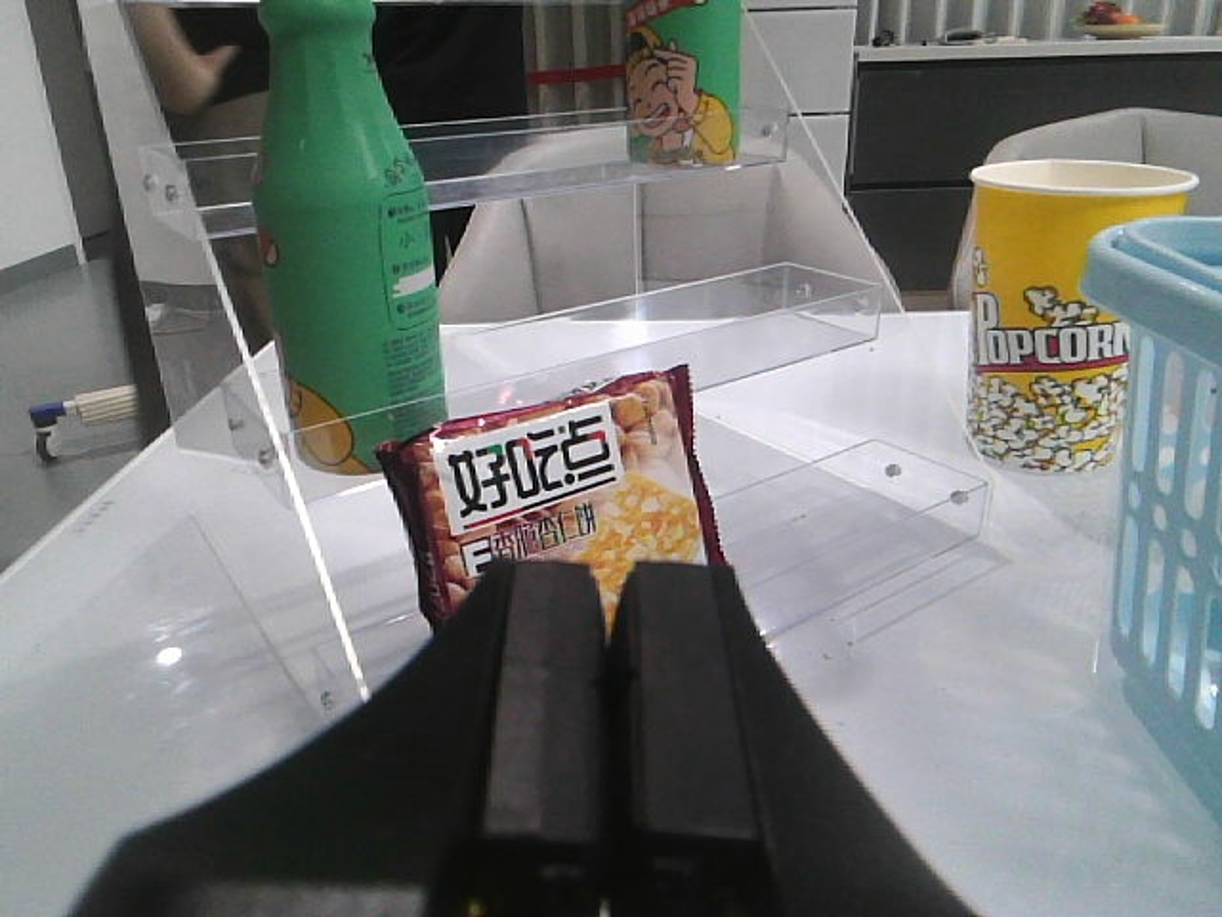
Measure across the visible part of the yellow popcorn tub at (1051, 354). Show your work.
True size ≈ 19.4 cm
Edges: (1077, 468), (1084, 160)
Size in the image = √((1084 − 1077)² + (468 − 160)²) = 308 px
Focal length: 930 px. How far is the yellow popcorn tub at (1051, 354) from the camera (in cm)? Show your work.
Distance = focal length × true size ÷ size in the image = 930 × 19.4 ÷ 308 = 58.6 cm
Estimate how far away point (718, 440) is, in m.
0.657
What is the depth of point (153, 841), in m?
0.062
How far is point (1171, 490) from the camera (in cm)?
33.8
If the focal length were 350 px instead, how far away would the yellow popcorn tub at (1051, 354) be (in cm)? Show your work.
Distance = focal length × true size ÷ size in the image = 350 × 19.4 ÷ 308 = 22.0 cm
